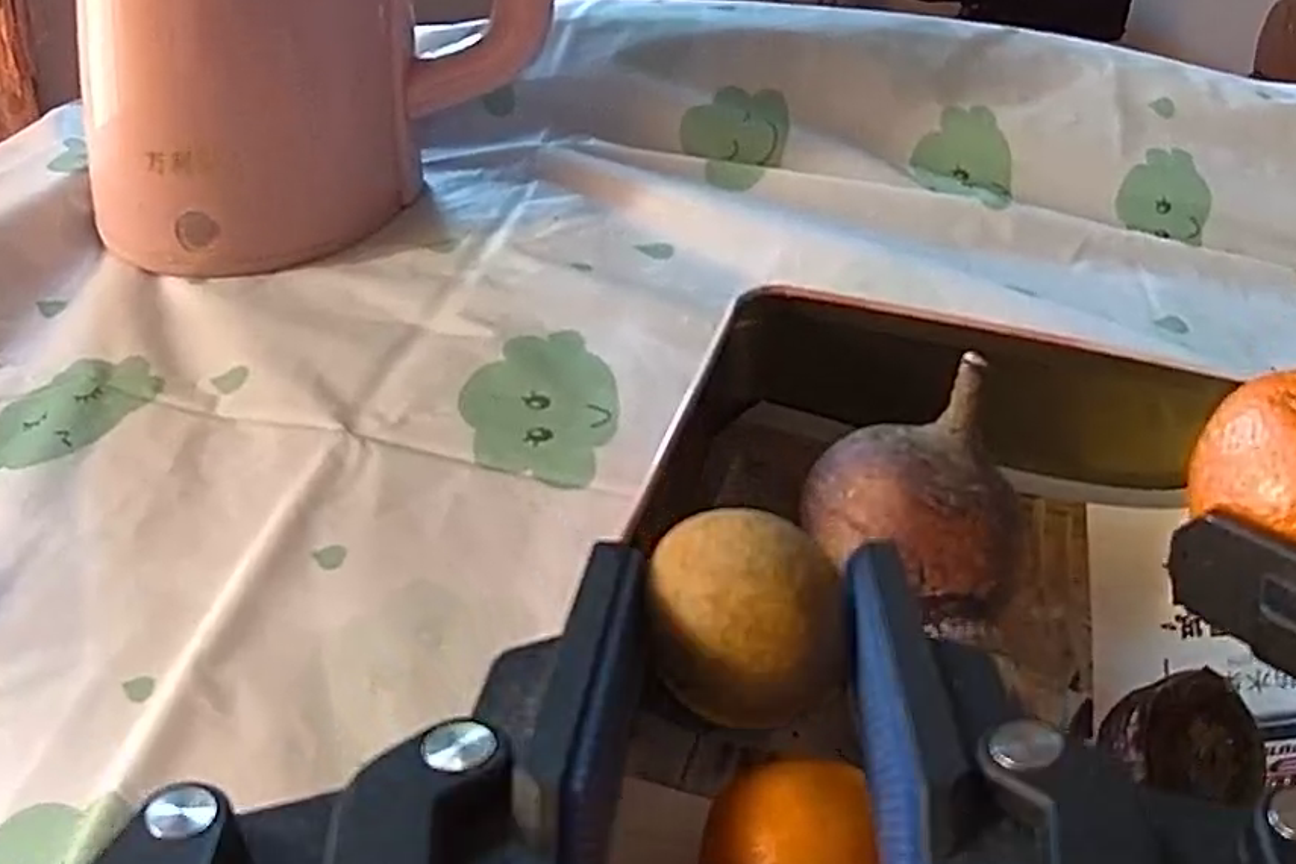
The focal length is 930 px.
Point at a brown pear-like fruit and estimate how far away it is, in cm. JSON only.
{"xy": [916, 487], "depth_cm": 17.0}
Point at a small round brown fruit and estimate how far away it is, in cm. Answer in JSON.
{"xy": [748, 610], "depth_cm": 10.3}
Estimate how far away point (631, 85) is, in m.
0.38
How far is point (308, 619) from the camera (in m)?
0.18
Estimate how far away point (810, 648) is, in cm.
10.4
